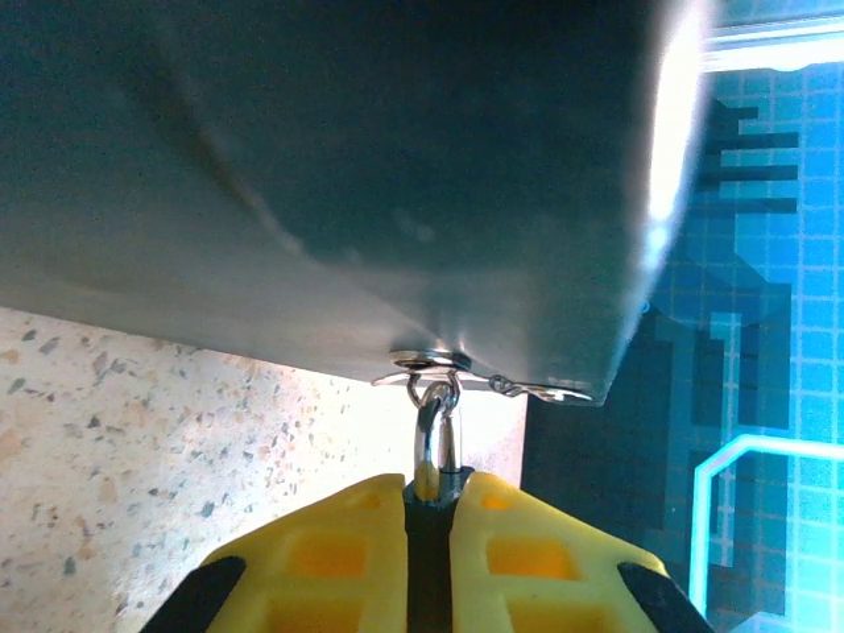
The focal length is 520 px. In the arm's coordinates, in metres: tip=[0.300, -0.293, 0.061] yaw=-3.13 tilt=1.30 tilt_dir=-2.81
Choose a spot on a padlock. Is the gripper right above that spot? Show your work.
Padlock: pixel (435, 449)
Spot straight below the gripper: (201, 466)
Error right in the image ≈ -0.002 m
Error up in the image ≈ 0.012 m
Image right, in the arm's axes = (cos(yaw), sin(yaw)) = (cos(-3.13), sin(-3.13)) = (-1.000, -0.012)
Image up, in the arm's axes = (-sin(yaw), cos(yaw)) = (0.012, -1.000)
Move = error right × image right + error up × image up = -0.002 × (-1.000, -0.012) + 0.012 × (0.012, -1.000) = (0.002, -0.012) m
Target = tip + move = (0.300, -0.293) + (0.002, -0.012) = (0.302, -0.305) m
Distance to move = √(0.002² + (-0.012)²) = 0.012 m
Lined up (within 0.02 m)? 0.012 < 0.02, so yes
